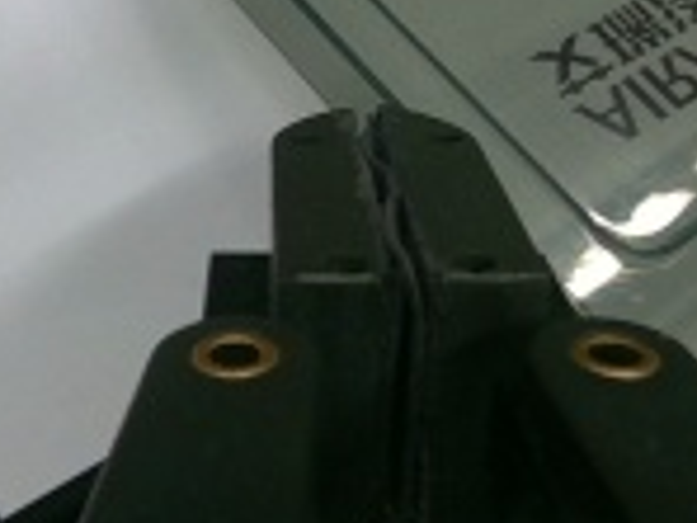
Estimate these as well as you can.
How far off is pixel (223, 402) from whoever took this picture?
Approximately 7.3 cm
Pixel (572, 35) is how far from the camera?
Approximately 12.4 cm
Let me know the depth of pixel (16, 270).
Approximately 12.0 cm
distance from camera to pixel (63, 63)?
Approximately 13.0 cm
Camera-to-pixel (510, 30) range?
Approximately 12.4 cm
depth from camera for pixel (162, 322)
Approximately 12.1 cm
